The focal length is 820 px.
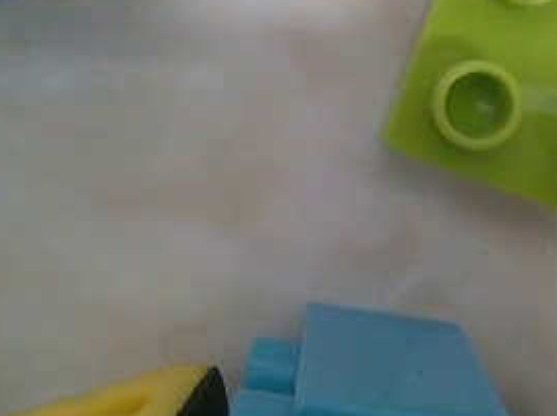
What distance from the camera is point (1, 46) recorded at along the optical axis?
0.099 meters

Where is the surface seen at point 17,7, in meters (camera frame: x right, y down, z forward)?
(-0.030, -0.024, 0.098)

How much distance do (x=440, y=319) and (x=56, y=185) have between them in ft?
0.159

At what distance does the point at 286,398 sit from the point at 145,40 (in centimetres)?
4.4

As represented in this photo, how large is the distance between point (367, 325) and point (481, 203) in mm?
20

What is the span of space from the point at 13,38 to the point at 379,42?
4.3 centimetres

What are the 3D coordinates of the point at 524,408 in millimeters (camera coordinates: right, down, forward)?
(30, 25, 100)

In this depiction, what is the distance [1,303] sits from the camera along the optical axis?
10.3 cm

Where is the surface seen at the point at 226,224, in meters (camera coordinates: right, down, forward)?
(-0.006, 0.002, 0.100)

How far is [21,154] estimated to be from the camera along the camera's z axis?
100 mm

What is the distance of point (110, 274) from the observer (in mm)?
102

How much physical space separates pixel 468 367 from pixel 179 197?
0.039m

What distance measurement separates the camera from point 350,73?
9.6 centimetres

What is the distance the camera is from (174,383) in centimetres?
8.9

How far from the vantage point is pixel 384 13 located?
9.5 cm

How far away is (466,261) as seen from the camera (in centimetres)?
9.8

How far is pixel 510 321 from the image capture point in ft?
0.325

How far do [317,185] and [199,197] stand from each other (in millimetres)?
14
